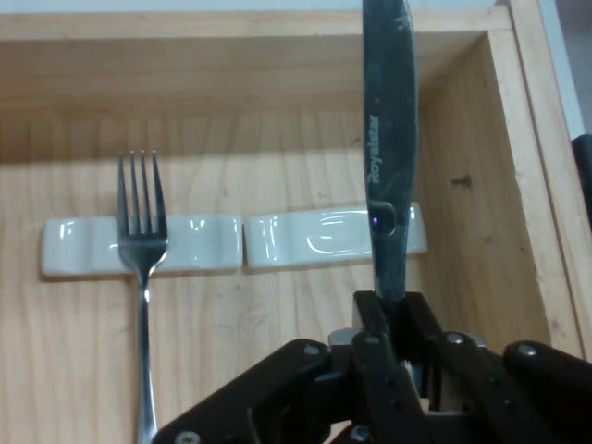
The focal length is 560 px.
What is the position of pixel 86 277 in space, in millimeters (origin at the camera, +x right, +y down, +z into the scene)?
(-125, 33, 336)

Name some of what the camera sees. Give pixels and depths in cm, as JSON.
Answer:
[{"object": "fork", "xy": [141, 240], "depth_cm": 33.1}, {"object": "knife", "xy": [388, 139], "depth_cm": 16.5}]

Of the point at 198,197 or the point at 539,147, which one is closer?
the point at 539,147

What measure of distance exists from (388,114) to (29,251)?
25.9cm

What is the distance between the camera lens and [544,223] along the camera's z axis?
28.4cm

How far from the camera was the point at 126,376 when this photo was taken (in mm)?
323

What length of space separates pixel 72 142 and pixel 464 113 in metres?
0.244

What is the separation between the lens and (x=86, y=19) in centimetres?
29.3

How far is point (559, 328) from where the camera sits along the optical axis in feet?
0.883

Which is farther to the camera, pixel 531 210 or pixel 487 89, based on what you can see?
pixel 487 89

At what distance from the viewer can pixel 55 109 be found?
0.349 m

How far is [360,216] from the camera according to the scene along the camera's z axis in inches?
14.04

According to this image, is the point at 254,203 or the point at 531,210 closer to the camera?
the point at 531,210

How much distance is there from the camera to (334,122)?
1.261ft

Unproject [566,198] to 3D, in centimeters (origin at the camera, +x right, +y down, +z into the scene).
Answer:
(13.7, -1.2, 28.6)

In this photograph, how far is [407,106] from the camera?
162mm

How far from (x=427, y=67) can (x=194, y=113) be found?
0.494 feet

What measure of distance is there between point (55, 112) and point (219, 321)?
0.543 ft
